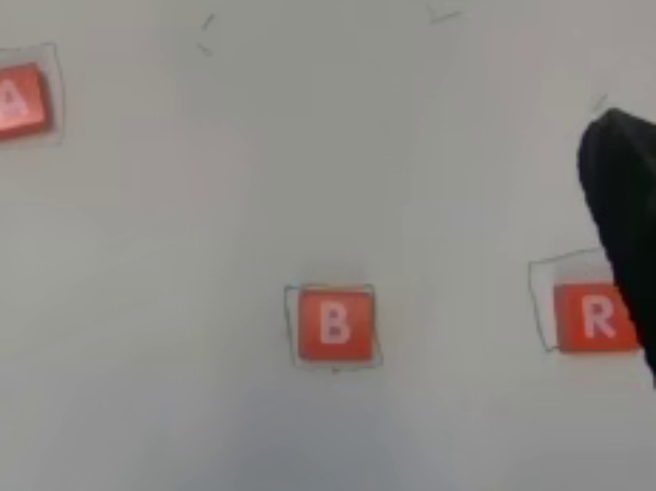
> What's the camera depth reading for point (566, 197)? (in m)
About 0.441 meters
> depth of point (362, 106)
(in m)
About 0.433 meters
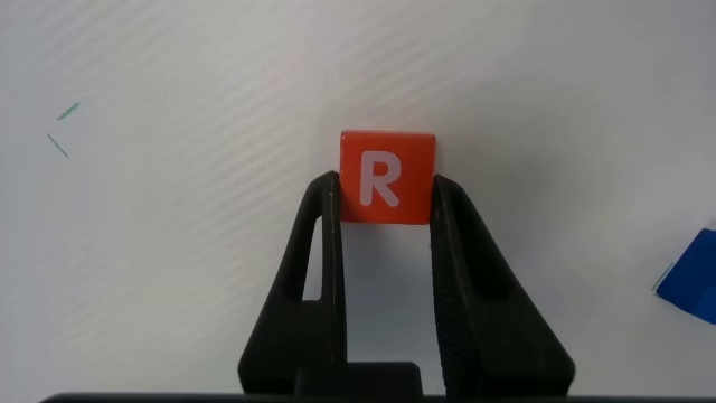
> What's the camera depth reading for point (431, 160)? (in m)
About 0.114 meters
> depth of point (288, 80)
(in m)
About 0.122 meters
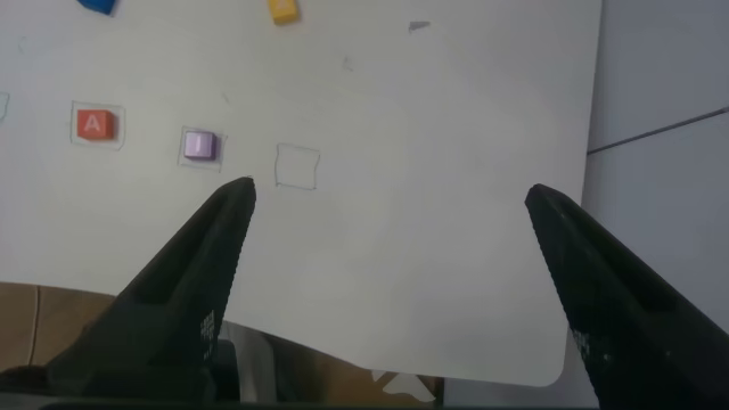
> What's the camera depth reading for point (275, 185)? (in m)
About 0.433 meters
> depth of point (522, 109)
(in m)
About 0.471 meters
